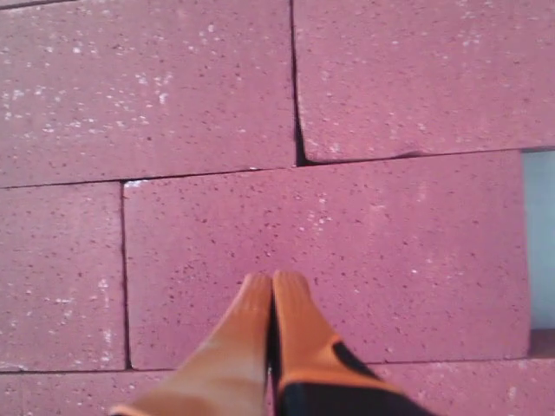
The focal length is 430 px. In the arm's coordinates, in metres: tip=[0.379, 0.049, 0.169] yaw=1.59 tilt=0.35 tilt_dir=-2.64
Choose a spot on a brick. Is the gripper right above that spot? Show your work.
Brick: at (329, 260)
Spot straight below the gripper: (309, 231)
Error right in the image ≈ 0.013 m
Error up in the image ≈ -0.016 m
Image right, in the arm's axes = (cos(yaw), sin(yaw)) = (cos(1.59), sin(1.59)) = (-0.019, 1.000)
Image up, in the arm's axes = (-sin(yaw), cos(yaw)) = (-1.000, -0.019)
Move = error right × image right + error up × image up = 0.013 × (-0.019, 1.000) + (-0.016) × (-1.000, -0.019) = (0.016, 0.013) m
New position = tip + move = (0.379, 0.049) + (0.016, 0.013) = (0.395, 0.062) m
Length of the move = √(0.016² + 0.013²) = 0.021 m
Lined up (within 0.02 m)? 0.021 ≥ 0.02, so no
